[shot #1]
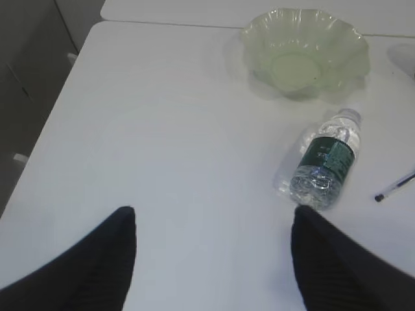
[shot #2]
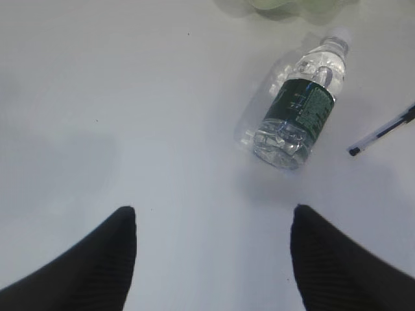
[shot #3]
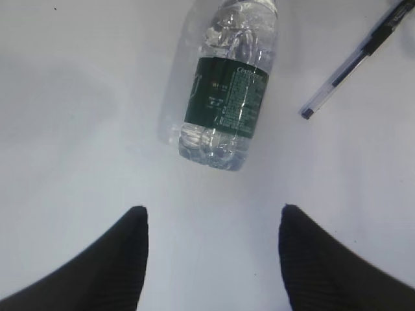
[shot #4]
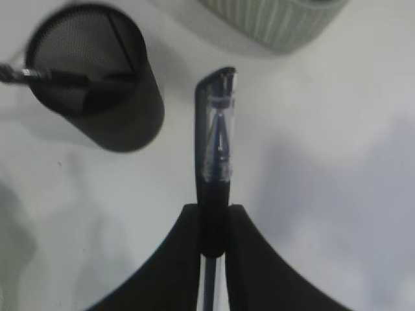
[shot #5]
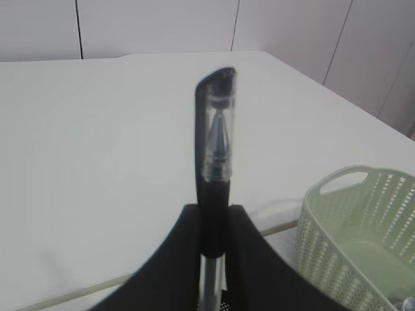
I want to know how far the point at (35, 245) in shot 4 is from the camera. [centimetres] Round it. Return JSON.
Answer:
{"estimate_cm": 28}
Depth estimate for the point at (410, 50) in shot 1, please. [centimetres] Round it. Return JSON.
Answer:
{"estimate_cm": 60}
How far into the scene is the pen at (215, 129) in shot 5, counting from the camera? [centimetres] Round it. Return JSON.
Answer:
{"estimate_cm": 10}
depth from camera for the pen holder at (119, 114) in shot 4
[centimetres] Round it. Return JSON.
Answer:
{"estimate_cm": 24}
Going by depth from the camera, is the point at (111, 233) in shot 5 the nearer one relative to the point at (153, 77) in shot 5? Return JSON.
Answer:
{"estimate": true}
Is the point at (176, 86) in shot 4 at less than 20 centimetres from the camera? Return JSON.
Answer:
{"estimate": false}
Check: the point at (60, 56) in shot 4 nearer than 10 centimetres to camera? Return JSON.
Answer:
{"estimate": false}
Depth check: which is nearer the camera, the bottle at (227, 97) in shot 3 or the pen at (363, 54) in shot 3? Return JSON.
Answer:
{"estimate": "bottle"}
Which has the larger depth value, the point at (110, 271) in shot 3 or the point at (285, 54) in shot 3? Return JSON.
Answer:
{"estimate": "point at (285, 54) in shot 3"}
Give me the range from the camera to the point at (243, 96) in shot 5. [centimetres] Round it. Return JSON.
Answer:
{"estimate_cm": 67}
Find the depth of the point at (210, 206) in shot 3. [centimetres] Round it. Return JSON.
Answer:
{"estimate_cm": 30}
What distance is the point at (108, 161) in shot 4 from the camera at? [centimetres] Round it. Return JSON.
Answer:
{"estimate_cm": 30}
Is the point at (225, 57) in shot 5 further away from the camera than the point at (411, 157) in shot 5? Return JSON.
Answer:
{"estimate": true}
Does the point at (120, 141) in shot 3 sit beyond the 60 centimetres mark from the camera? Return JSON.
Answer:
{"estimate": false}
